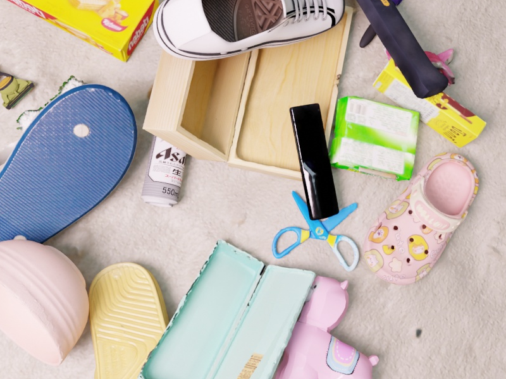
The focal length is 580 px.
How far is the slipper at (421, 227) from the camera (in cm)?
72.4
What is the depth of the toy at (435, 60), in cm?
78.8
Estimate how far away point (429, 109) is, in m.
0.753
